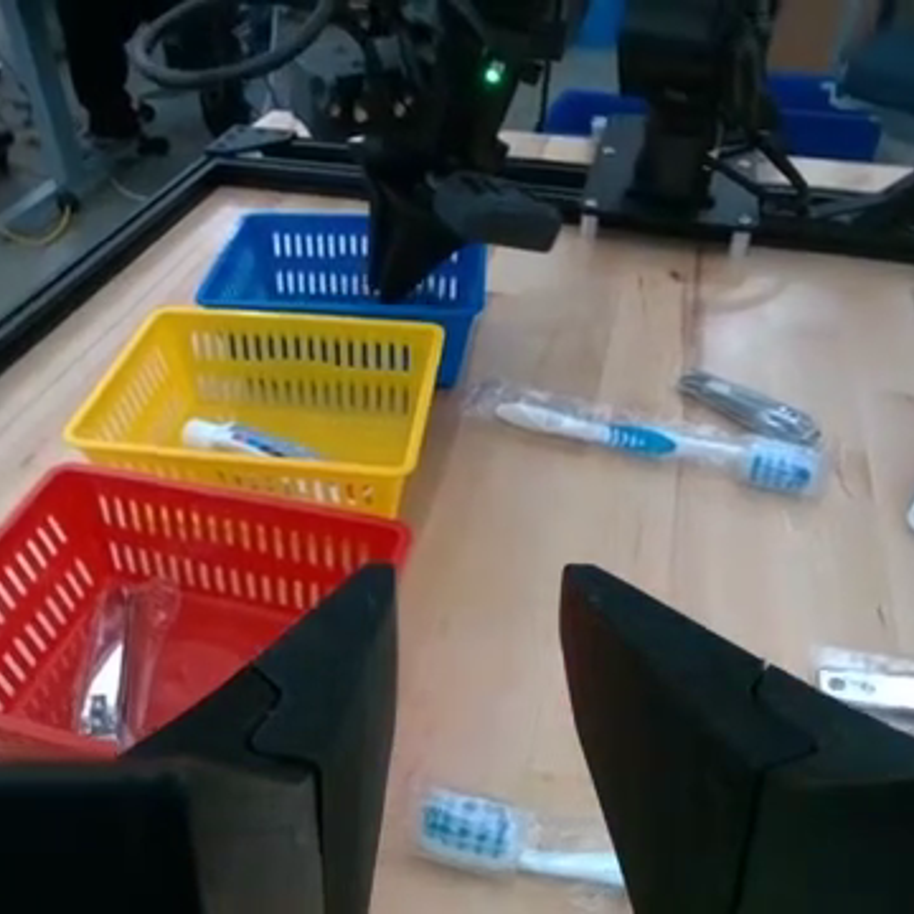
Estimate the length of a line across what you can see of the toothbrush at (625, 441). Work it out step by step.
Physical span ≈ 15.5 cm
Edges: (504, 421), (819, 473)
Span in pixels = √((819 - 504)² + (473 - 421)²) = 319 px
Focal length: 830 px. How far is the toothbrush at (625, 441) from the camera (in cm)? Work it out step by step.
Depth = focal length × physical span / span in pixels = 830 × 15.5 / 319 = 40.3 cm
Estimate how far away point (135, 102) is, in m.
2.984
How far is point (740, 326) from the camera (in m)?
0.511
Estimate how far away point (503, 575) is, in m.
0.360
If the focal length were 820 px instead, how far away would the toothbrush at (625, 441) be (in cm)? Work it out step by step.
Depth = focal length × physical span / span in pixels = 820 × 15.5 / 319 = 39.8 cm
